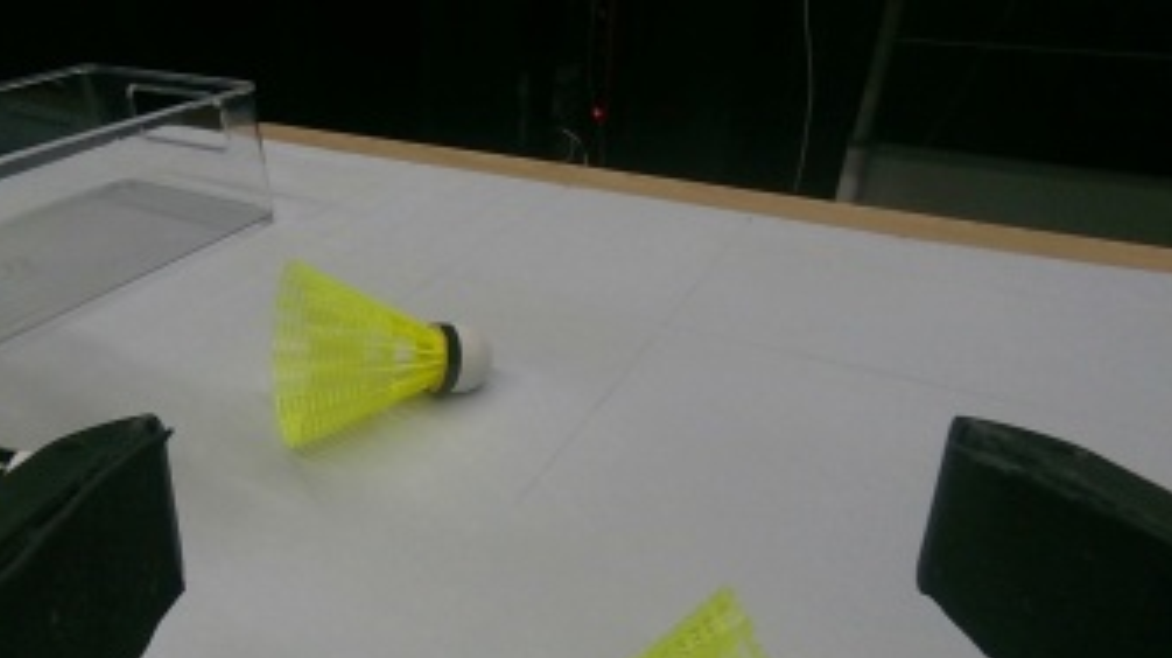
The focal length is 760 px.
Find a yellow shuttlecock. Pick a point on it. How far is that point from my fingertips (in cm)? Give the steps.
Where the fingertips would meet: at (545, 464), depth ≈ 11.2 cm
Yellow shuttlecock: at (365, 358), depth ≈ 26.1 cm
Ahead = object depth - fingertip depth = 26.1 - 11.2 = 14.9 cm
Right of the fingertips ≈ -5.0 cm
Down from the fingertips ≈ -2.7 cm
Distance = √(ahead² + right² + down²) = √(14.9² + (-5.0)² + (-2.7)²) = 15.9 cm
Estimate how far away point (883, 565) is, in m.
0.217
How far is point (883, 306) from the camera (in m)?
0.341
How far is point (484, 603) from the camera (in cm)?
20.9
